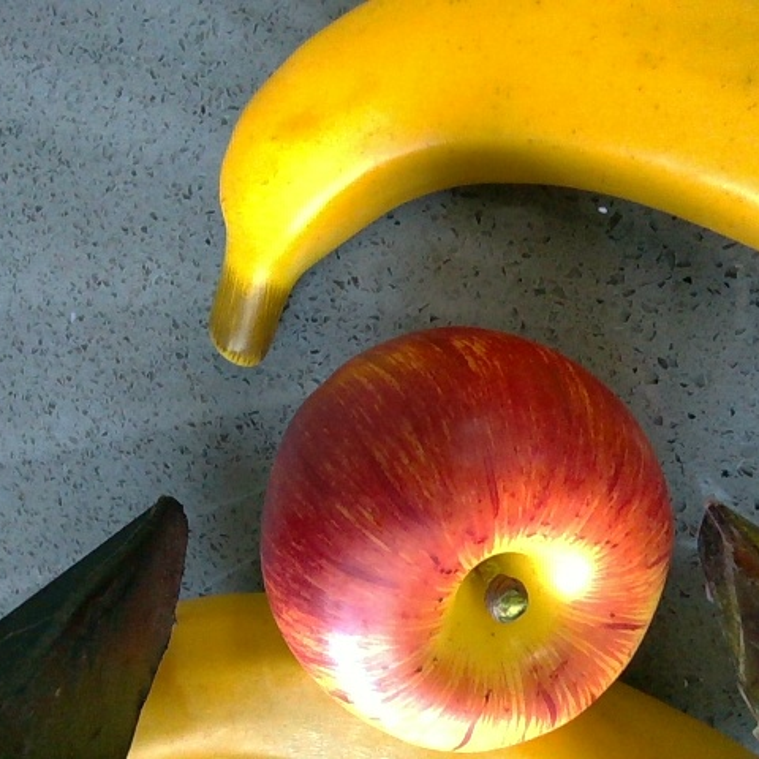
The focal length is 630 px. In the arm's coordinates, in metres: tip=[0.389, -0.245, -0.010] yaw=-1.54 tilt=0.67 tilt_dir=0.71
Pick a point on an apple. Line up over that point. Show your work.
Apple: at (468, 530)
Spot straight below the gripper: (433, 521)
Error right in the picture ≈ 0.009 m
Error up in the picture ≈ 0.001 m
Picture right, in the arm's axes = (cos(yaw), sin(yaw)) = (cos(-1.54), sin(-1.54)) = (0.031, -1.000)
Picture up, in the arm's axes = (-sin(yaw), cos(yaw)) = (1.000, 0.031)
Move = error right · picture right + error up · picture up = 0.009 · (0.031, -1.000) + 0.001 · (1.000, 0.031) = (0.001, -0.009) m
New position = tip + move = (0.389, -0.245) + (0.001, -0.009) = (0.390, -0.254) m
Length of the move = √(0.001² + (-0.009)²) = 0.009 m
Lined up before the move (within 0.02 m)? 0.009 < 0.02, so yes
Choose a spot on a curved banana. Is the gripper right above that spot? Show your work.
Curved banana: at (233, 696)
Spot straight below the gripper: (433, 521)
Error right in the picture ≈ -0.058 m
Error up in the picture ≈ -0.053 m
Picture right, in the arm's axes = (cos(yaw), sin(yaw)) = (cos(-1.54), sin(-1.54)) = (0.031, -1.000)
Picture up, in the arm's axes = (-sin(yaw), cos(yaw)) = (1.000, 0.031)
Move = error right · picture right + error up · picture up = -0.058 · (0.031, -1.000) + (-0.053) · (1.000, 0.031) = (-0.055, 0.056) m
New position = tip + move = (0.389, -0.245) + (-0.055, 0.056) = (0.334, -0.189) m
Length of the move = √((-0.055)² + 0.056²) = 0.078 m
Lined up (within 0.02 m)? 0.078 ≥ 0.02, so no
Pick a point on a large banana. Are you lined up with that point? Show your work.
Large banana: at (725, 114)
Spot straight below the gripper: (433, 521)
Error right in the picture ≈ 0.041 m
Error up in the picture ≈ 0.066 m
Picture right, in the arm's axes = (cos(yaw), sin(yaw)) = (cos(-1.54), sin(-1.54)) = (0.031, -1.000)
Picture up, in the arm's axes = (-sin(yaw), cos(yaw)) = (1.000, 0.031)
Move = error right · picture right + error up · picture up = 0.041 · (0.031, -1.000) + 0.066 · (1.000, 0.031) = (0.067, -0.039) m
New position = tip + move = (0.389, -0.245) + (0.067, -0.039) = (0.456, -0.284) m
Length of the move = √(0.067² + (-0.039)²) = 0.078 m
Lined up (within 0.02 m)? 0.078 ≥ 0.02, so no
